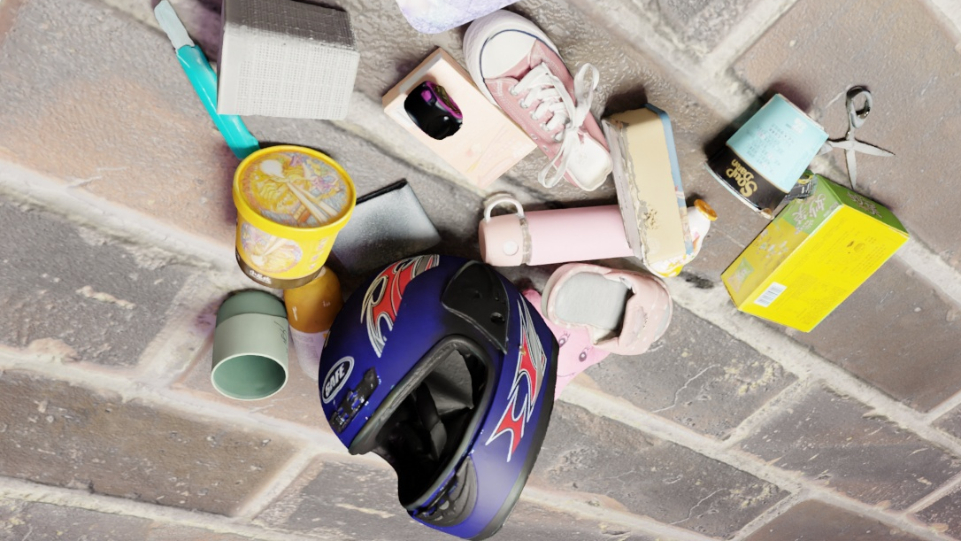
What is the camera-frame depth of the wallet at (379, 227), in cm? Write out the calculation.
Edges: (330, 256), (427, 214)
Real size across the line of sight ≈ 12.2 cm
Size in the image = sqrt((427 - 330)^2 + (256 - 214)^2) = 106 px
Focal length ≈ 810 px
Depth = focal length * real size / size in the image = 810 * 12.2 / 106 = 93.2 cm
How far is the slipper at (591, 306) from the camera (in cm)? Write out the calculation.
Edges: (540, 298), (671, 320)
Real size across the line of sight ≈ 17.4 cm
Size in the image = sqrt((671 - 540)^2 + (320 - 298)^2) = 133 px
Depth = focal length * real size / size in the image = 810 * 17.4 / 133 = 106.0 cm
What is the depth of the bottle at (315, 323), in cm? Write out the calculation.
Edges: (296, 287), (316, 380)
Real size across the line of sight ≈ 11.4 cm
Size in the image = sqrt((316 - 296)^2 + (380 - 287)^2) = 95 px
Depth = focal length * real size / size in the image = 810 * 11.4 / 95 = 97.2 cm
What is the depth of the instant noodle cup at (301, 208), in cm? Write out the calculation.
Edges: (293, 145), (293, 288)
Real size across the line of sight ≈ 15.0 cm
Size in the image = 288 - 145 = 143 px
Depth = focal length * real size / size in the image = 810 * 15.0 / 143 = 85.0 cm
